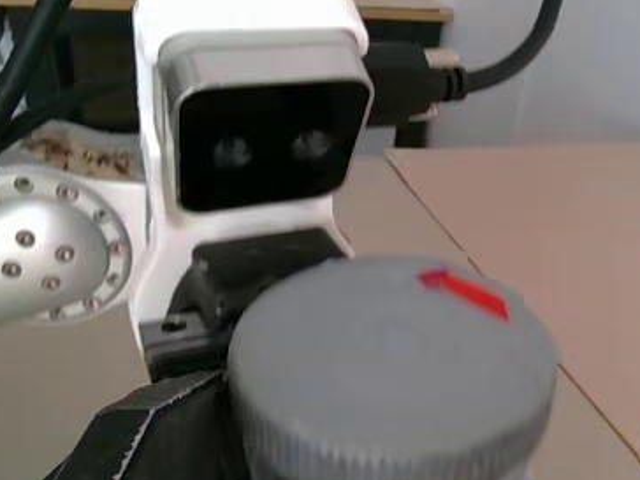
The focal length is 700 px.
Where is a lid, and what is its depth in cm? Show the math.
Pixel: (391, 368)
Edges: (231, 378), (556, 378)
Apparent size = 556 - 231 = 325 px
Actual size ~ 4.6 cm
Distance = focal length * actual size / apparent size = 700 * 4.6 / 325 = 9.9 cm
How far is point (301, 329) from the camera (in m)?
0.10
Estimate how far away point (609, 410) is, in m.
0.44
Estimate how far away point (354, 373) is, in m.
0.10
